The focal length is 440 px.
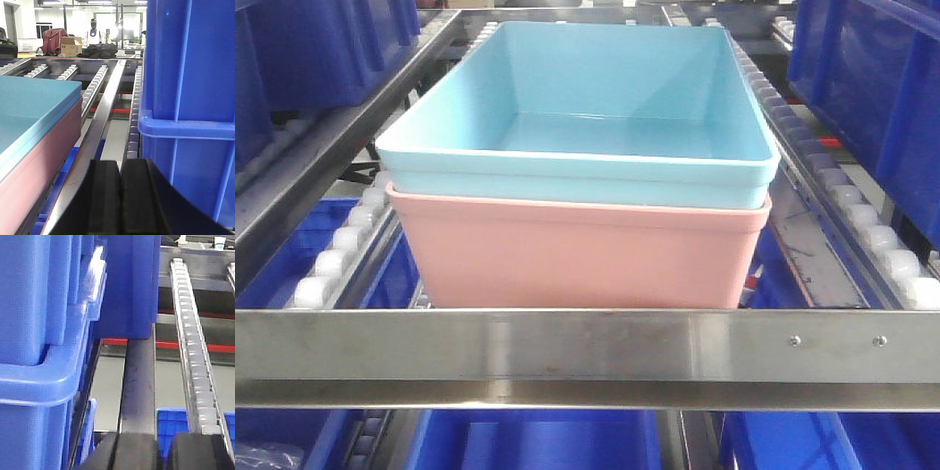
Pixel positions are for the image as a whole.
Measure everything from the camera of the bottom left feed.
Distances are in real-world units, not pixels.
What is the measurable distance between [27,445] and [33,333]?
6.7 centimetres

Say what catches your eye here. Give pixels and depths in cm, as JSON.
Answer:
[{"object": "roller track", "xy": [193, 344], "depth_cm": 67.1}]

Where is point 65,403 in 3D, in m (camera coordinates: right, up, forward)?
(-0.032, -0.031, 0.276)

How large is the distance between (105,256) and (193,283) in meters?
0.660

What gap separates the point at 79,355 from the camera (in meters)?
0.268

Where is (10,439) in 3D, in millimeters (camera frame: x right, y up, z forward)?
(-61, -50, 260)

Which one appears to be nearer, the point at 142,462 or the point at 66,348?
the point at 142,462

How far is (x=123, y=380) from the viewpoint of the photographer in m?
0.572

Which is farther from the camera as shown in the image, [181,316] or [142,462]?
[181,316]

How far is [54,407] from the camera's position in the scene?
270 mm

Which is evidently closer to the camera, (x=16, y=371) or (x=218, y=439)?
(x=218, y=439)

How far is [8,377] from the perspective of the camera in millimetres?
232

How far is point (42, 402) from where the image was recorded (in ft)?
0.775

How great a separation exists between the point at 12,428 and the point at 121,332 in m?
0.404

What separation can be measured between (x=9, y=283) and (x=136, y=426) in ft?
0.936

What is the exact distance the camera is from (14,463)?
0.269 meters

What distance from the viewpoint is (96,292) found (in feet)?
1.265

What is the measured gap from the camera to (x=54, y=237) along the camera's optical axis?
27.7cm
